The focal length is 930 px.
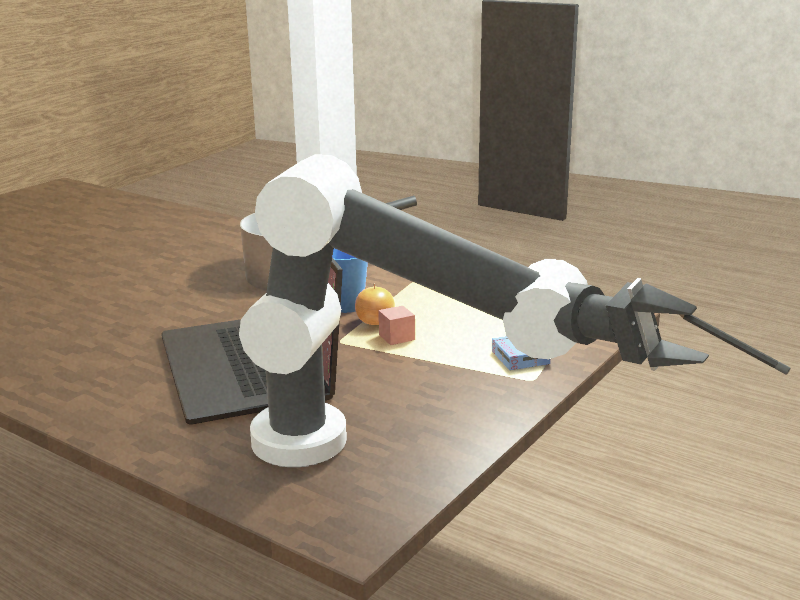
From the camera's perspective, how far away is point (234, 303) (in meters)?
1.795

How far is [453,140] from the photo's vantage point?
5284mm

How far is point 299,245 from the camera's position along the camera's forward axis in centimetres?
113.9

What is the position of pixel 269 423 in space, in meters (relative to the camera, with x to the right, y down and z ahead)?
(-0.183, 0.173, 1.304)

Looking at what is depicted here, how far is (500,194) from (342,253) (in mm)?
2738

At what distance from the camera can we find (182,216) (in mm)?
2312

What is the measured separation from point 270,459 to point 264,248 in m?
0.644

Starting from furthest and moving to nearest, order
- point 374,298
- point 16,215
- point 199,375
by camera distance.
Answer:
point 16,215 → point 374,298 → point 199,375

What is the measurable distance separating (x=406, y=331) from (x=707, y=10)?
11.436 ft

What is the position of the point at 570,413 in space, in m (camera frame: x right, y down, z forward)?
(0.485, 0.323, 2.652)

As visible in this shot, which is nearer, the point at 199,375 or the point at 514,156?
the point at 199,375

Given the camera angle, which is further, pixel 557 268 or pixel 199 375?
pixel 199 375

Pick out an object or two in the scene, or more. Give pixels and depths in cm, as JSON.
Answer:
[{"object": "pencil", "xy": [737, 343], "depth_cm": 106.1}]

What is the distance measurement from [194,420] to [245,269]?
0.579 metres

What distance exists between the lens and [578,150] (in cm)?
497.2

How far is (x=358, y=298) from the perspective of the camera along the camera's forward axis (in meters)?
1.671

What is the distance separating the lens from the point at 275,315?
3.893 ft

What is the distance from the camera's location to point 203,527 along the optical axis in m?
2.185
